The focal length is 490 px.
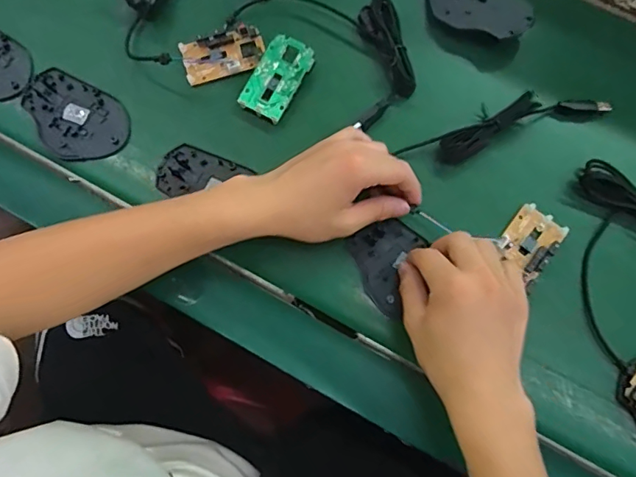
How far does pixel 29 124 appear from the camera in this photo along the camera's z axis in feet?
1.532

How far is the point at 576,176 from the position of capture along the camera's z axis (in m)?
0.466

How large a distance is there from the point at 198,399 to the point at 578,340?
0.677m

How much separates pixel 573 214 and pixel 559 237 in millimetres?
41

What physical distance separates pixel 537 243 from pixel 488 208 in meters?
0.055

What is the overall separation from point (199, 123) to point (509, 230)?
1.005 ft

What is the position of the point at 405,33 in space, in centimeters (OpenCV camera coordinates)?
(9.8, -22.8, 54.1)

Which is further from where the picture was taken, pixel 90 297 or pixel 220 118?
pixel 220 118

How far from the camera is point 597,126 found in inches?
18.59

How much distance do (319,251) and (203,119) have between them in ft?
0.565

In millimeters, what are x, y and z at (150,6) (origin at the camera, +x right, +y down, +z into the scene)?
(-168, -233, 488)

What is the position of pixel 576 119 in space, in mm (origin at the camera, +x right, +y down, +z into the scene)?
(251, -116, 473)

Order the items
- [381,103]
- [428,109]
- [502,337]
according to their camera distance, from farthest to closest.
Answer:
[428,109] → [381,103] → [502,337]

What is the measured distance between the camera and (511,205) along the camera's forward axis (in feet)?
1.517

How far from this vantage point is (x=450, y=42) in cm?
49.0

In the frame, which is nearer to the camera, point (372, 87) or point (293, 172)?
point (293, 172)

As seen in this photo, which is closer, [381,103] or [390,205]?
[390,205]

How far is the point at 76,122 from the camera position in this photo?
1.519ft

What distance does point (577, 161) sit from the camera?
469 millimetres

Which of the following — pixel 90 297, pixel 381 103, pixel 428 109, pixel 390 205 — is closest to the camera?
pixel 90 297

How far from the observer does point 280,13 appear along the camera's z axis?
19.14 inches

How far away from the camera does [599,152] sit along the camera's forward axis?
468mm

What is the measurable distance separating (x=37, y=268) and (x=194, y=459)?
0.269 meters
